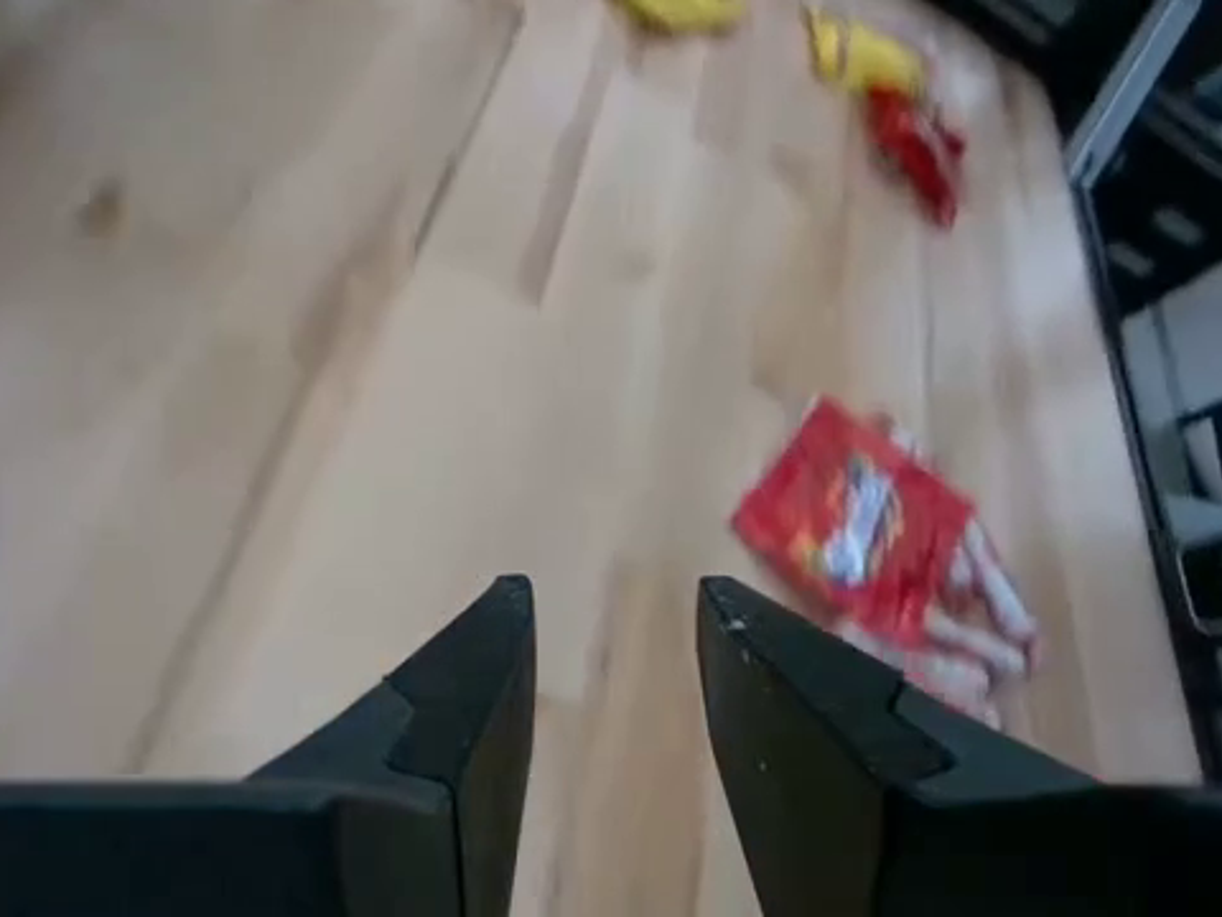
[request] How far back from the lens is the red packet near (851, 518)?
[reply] 288 millimeters
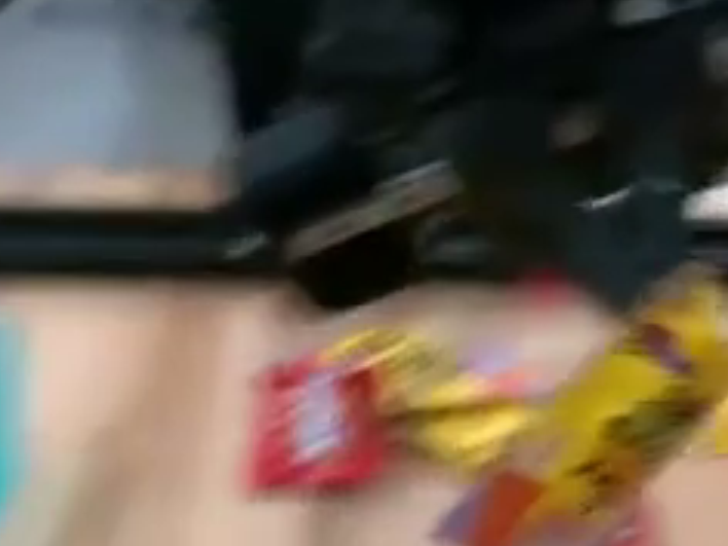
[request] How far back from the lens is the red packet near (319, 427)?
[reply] 468 millimeters
